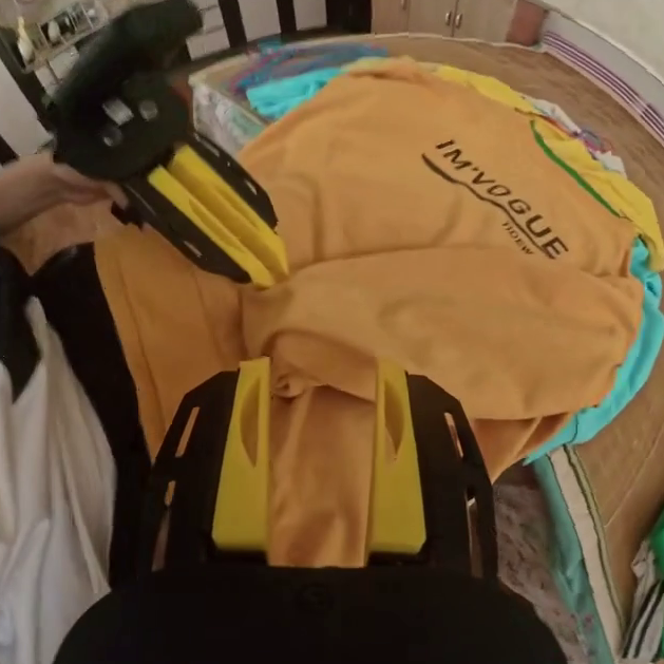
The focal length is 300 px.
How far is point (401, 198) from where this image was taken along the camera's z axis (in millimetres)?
299

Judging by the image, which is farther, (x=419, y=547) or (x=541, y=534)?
(x=541, y=534)

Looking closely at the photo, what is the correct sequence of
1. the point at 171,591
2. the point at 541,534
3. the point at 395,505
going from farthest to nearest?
the point at 541,534 → the point at 395,505 → the point at 171,591

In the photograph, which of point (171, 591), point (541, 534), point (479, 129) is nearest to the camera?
point (171, 591)

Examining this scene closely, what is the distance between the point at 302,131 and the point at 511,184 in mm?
270

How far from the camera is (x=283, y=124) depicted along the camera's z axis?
0.342 meters

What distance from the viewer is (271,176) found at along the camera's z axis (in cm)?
31.0

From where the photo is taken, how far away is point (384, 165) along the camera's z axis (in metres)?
0.318

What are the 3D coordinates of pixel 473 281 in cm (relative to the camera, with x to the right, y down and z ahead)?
(12.9, -4.8, 25.5)

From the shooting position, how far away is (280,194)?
0.298 metres

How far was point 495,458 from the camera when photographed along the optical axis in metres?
0.213

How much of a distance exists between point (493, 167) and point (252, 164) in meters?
0.305

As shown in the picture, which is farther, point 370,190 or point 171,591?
point 370,190

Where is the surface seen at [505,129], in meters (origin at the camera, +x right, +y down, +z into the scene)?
(0.271, -0.320, 0.363)

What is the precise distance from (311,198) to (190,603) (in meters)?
0.321

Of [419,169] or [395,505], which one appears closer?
[395,505]

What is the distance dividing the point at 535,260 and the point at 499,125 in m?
0.274

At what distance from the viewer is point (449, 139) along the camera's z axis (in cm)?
34.7

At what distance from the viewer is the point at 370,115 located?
1.108 feet

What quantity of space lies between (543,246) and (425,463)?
0.326m

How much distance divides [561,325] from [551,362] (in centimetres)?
4.5

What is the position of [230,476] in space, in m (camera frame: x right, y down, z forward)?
(-0.026, 0.037, 0.067)

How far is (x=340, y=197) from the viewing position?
29.6 cm
